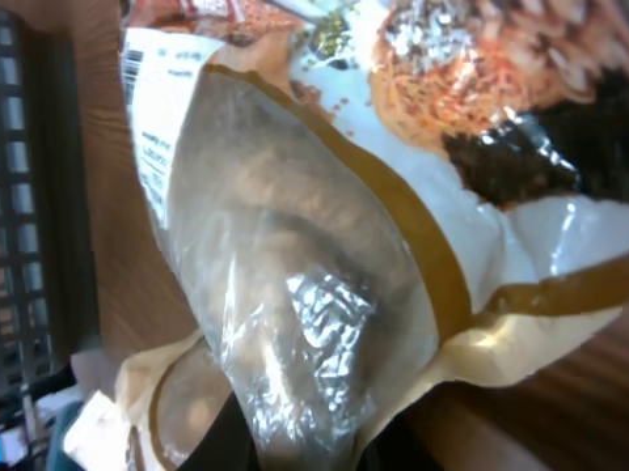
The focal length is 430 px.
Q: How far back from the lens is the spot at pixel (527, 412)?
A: 83mm.
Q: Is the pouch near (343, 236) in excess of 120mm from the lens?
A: No.
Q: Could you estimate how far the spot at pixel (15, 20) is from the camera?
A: 370mm.
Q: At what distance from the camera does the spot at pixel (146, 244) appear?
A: 266mm.
